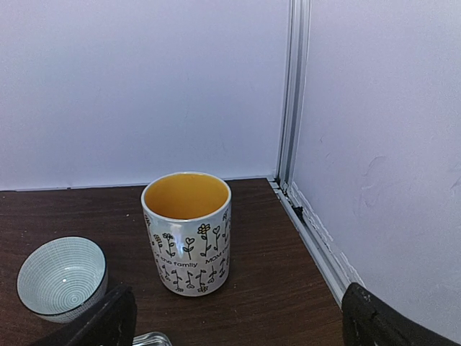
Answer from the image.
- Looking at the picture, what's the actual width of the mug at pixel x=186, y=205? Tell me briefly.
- Best guess: 78 millimetres.
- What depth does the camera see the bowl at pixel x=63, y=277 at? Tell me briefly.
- 226 millimetres from the camera.
